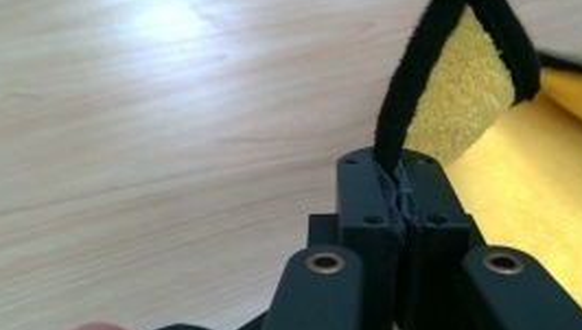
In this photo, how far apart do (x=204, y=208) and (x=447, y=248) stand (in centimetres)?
14.1

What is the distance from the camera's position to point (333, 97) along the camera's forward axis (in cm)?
25.4

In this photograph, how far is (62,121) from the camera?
22.7 centimetres

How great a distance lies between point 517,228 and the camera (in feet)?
0.662

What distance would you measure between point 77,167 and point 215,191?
0.059m

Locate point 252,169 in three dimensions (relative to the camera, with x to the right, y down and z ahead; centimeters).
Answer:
(-1.7, 0.2, 21.8)

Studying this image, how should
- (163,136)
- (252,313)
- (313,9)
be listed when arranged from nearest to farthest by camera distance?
(252,313), (163,136), (313,9)

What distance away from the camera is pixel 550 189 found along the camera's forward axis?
0.717ft

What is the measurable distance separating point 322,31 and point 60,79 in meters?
0.145

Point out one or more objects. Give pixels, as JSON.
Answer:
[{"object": "black edging", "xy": [399, 116]}]

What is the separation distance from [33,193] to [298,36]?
163 millimetres

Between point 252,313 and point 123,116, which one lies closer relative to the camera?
point 252,313

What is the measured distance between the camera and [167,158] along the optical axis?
0.218m

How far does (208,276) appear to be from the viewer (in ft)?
0.601

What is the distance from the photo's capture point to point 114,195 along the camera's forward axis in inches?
7.99

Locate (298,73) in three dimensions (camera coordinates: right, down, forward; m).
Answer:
(0.005, -0.050, 0.264)

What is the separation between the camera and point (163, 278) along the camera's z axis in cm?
18.1

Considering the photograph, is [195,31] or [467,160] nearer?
[467,160]
